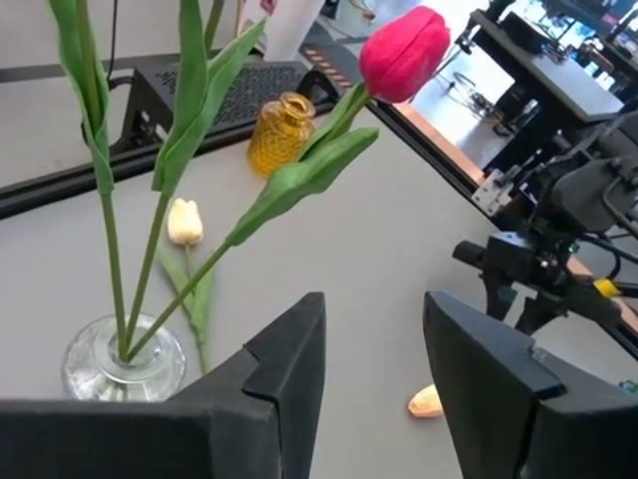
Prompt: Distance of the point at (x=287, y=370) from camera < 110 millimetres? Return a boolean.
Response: True

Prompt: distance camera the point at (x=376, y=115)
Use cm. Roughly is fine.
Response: 80 centimetres from the camera.

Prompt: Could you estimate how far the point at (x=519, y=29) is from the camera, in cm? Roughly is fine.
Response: 118 centimetres.

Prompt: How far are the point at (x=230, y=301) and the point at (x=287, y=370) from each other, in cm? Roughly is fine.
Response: Best guess: 37 centimetres.

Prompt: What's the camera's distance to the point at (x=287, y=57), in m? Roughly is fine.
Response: That's 2.53 metres.

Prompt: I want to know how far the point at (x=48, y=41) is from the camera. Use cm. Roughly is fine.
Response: The point at (x=48, y=41) sits about 177 centimetres away.

